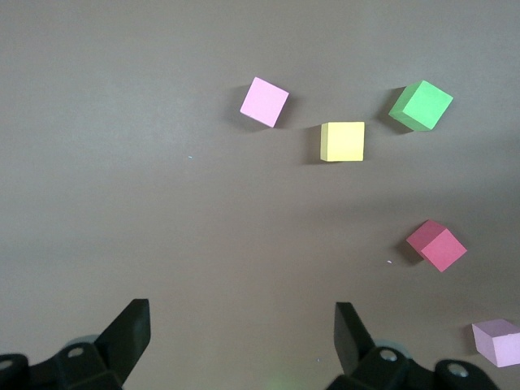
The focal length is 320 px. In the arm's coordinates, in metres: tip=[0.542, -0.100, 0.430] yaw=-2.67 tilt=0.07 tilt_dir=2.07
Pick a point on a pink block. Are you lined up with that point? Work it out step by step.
Pink block: pixel (264, 101)
Spot straight below the gripper: (256, 195)
Error right in the picture ≈ 0.016 m
Error up in the picture ≈ 0.160 m
Picture right, in the arm's axes = (cos(yaw), sin(yaw)) = (cos(-2.67), sin(-2.67)) = (-0.891, -0.454)
Picture up, in the arm's axes = (-sin(yaw), cos(yaw)) = (0.454, -0.891)
Move = error right × picture right + error up × picture up = 0.016 × (-0.891, -0.454) + 0.160 × (0.454, -0.891) = (0.058, -0.150) m
New position = tip + move = (0.542, -0.100) + (0.058, -0.150) = (0.600, -0.250) m
Length of the move = √(0.058² + (-0.150)²) = 0.161 m
Lined up (within 0.02 m)? 0.161 ≥ 0.02, so no
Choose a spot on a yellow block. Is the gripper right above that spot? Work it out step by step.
Yellow block: pixel (342, 137)
Spot straight below the gripper: (256, 195)
Error right in the picture ≈ 0.143 m
Error up in the picture ≈ 0.102 m
Picture right, in the arm's axes = (cos(yaw), sin(yaw)) = (cos(-2.67), sin(-2.67)) = (-0.891, -0.454)
Picture up, in the arm's axes = (-sin(yaw), cos(yaw)) = (0.454, -0.891)
Move = error right × picture right + error up × picture up = 0.143 × (-0.891, -0.454) + 0.102 × (0.454, -0.891) = (-0.081, -0.156) m
New position = tip + move = (0.542, -0.100) + (-0.081, -0.156) = (0.461, -0.256) m
Length of the move = √((-0.081)² + (-0.156)²) = 0.176 m
Lined up (within 0.02 m)? 0.176 ≥ 0.02, so no
